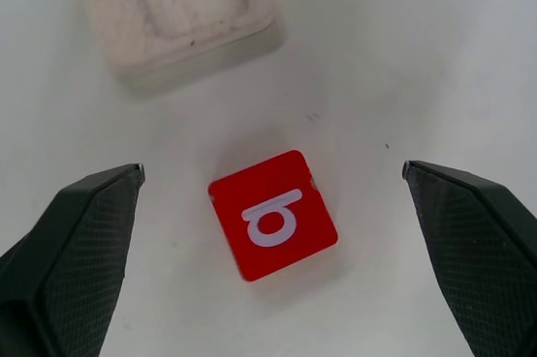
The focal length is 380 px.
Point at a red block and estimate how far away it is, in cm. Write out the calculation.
Location: (269, 207)
Opposite edges: (251, 166), (293, 262)
Apparent size = √((293 − 251)² + (262 − 166)²) = 105 px
Actual size ≈ 3.0 cm
Distance from the camera = focal length × actual size / apparent size = 380 × 3.0 / 105 = 10.9 cm
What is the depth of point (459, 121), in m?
0.13
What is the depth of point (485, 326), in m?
0.07
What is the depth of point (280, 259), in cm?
10.8
